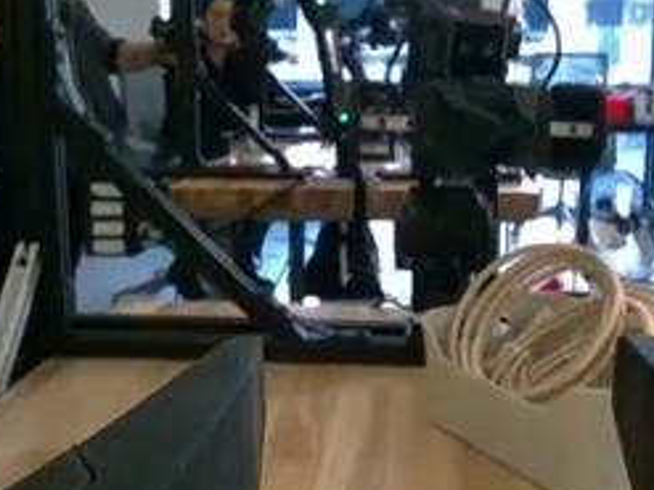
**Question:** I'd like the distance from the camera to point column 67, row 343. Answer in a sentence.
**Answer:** The camera sees point column 67, row 343 at a depth of 81.0 centimeters.

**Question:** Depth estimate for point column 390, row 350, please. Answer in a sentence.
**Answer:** Point column 390, row 350 sits 77.7 centimeters from the camera.

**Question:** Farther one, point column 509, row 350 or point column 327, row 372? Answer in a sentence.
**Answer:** Checking point column 509, row 350 against point column 327, row 372, the farther from the camera turns out to be point column 327, row 372.

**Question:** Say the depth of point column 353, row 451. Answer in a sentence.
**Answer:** From the viewpoint of this photo, point column 353, row 451 is 60.6 centimeters away.

